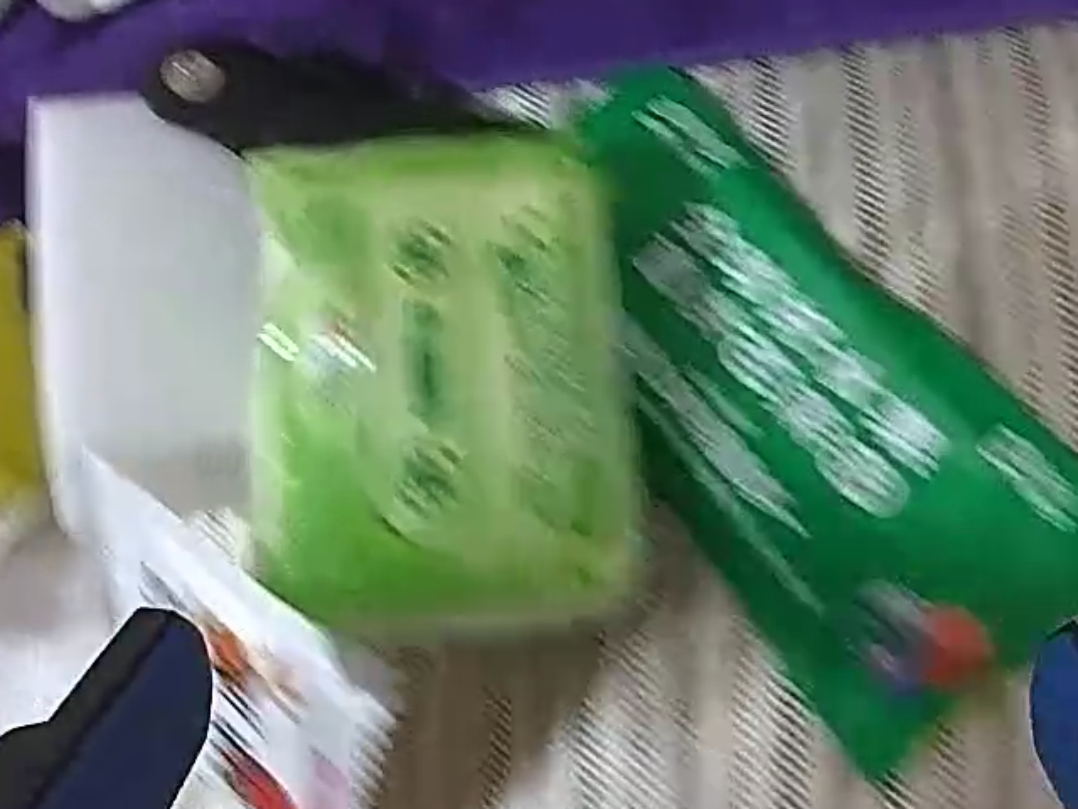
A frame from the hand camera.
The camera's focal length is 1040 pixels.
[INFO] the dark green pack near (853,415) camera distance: 0.155 metres
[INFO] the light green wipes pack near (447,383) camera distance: 0.141 metres
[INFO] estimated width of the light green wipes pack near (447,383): 0.055 metres
